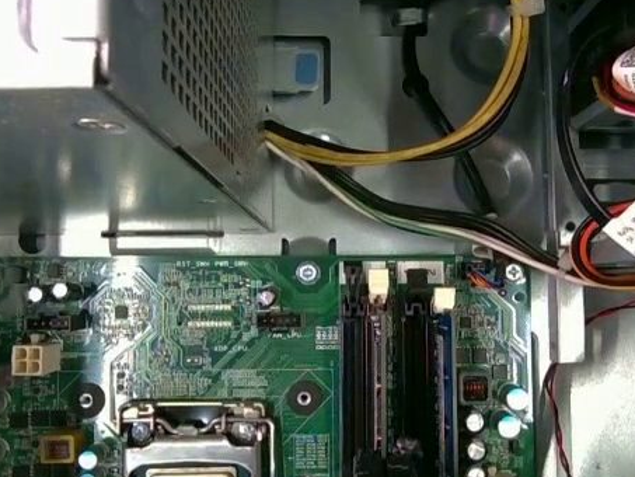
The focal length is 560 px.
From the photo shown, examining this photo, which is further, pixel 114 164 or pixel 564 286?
pixel 564 286

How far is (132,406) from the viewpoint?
0.190 meters

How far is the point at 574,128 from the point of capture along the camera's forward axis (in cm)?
20.2

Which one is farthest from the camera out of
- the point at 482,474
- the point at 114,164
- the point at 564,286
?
the point at 564,286

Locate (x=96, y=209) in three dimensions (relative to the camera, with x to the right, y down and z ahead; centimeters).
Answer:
(-5.7, -0.7, 14.8)

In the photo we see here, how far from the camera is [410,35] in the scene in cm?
21.2

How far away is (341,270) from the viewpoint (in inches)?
7.69

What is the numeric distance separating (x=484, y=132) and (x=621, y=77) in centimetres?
3.9

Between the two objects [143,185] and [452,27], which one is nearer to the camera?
[143,185]

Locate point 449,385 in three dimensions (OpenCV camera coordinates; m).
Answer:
(0.041, 0.045, 0.168)

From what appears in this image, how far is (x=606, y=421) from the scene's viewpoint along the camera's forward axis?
203 millimetres

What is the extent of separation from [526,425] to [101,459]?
146mm

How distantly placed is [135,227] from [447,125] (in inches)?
4.66

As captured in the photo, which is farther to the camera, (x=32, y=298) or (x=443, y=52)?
(x=443, y=52)

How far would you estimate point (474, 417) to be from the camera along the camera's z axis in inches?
7.05

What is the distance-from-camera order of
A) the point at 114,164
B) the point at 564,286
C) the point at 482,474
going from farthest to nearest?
the point at 564,286, the point at 482,474, the point at 114,164

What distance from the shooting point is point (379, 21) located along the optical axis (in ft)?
0.705

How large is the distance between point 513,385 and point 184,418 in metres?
0.114

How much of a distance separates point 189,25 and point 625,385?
20.1cm

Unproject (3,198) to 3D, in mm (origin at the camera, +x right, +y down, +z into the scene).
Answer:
(-71, -9, 130)

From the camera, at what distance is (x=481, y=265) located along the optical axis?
19.2 cm

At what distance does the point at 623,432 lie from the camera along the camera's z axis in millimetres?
203

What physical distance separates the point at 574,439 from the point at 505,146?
114mm
